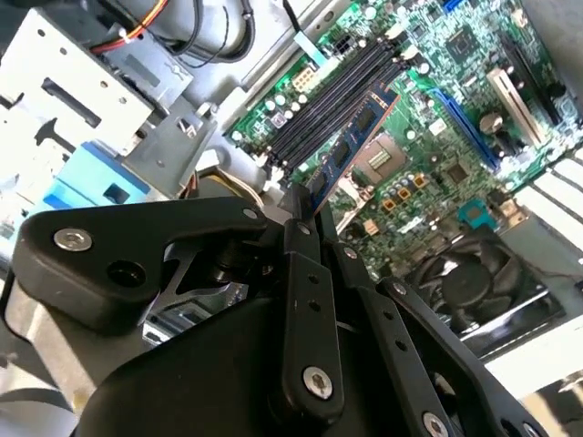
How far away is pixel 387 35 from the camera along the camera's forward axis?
0.28 m

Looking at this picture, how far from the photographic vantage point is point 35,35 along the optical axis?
0.16 metres

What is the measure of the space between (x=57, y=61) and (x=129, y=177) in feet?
0.20

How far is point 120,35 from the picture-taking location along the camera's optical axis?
0.24m

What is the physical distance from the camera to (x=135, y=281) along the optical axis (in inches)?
2.81

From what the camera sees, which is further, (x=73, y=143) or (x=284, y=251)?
(x=73, y=143)

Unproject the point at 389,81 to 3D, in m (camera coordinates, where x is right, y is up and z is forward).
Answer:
(0.084, 0.116, 0.305)

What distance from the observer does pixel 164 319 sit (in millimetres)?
251

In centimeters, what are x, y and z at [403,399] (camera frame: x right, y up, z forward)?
(2.1, -3.3, 6.6)

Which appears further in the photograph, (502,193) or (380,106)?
(502,193)

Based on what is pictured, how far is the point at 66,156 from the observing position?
18.7 centimetres

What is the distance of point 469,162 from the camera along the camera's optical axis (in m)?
0.35

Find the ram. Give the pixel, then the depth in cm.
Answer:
(352,145), 13.6 cm

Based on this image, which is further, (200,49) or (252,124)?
(252,124)

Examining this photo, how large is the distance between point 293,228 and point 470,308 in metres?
0.23

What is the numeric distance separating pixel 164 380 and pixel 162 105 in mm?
254

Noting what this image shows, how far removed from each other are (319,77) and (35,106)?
0.21 meters

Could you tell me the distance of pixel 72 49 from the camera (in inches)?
6.31

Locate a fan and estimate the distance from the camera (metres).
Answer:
(465, 283), 0.304 metres
